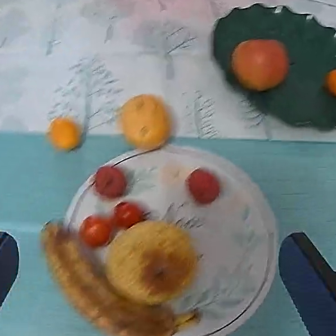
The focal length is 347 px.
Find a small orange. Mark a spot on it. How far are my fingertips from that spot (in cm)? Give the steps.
Where the fingertips would meet: pixel (143, 232), depth ≈ 13.1 cm
Small orange: pixel (63, 133), depth ≈ 34.3 cm
Forward = object depth - fingertip depth = 34.3 - 13.1 = 21.2 cm
Right of the fingertips ≈ -8.1 cm
Down from the fingertips ≈ -4.3 cm
Straight-line distance = √(forward² + right² + down²) = √(21.2² + (-8.1)² + (-4.3)²) = 23.1 cm
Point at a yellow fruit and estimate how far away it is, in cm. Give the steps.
Position in the image: (143, 121)
Edge pixels: (134, 96), (157, 148)
Size in pixels = √((157 - 134)² + (148 - 96)²) = 57 px
Actual size ≈ 5.5 cm
Depth = focal length · actual size / size in pixels = 347 · 5.5 / 57 = 33.5 cm
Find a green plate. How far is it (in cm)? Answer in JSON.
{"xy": [301, 104], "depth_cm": 39.6}
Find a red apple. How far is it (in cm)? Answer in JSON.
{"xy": [259, 64], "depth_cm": 37.2}
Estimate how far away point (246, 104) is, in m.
0.401
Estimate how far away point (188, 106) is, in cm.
39.8
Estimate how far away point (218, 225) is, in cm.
31.6
